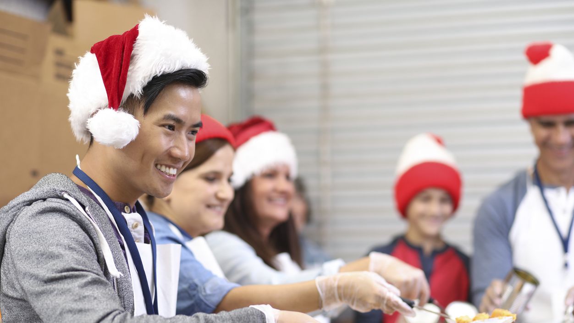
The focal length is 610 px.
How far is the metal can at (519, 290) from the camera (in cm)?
216.4
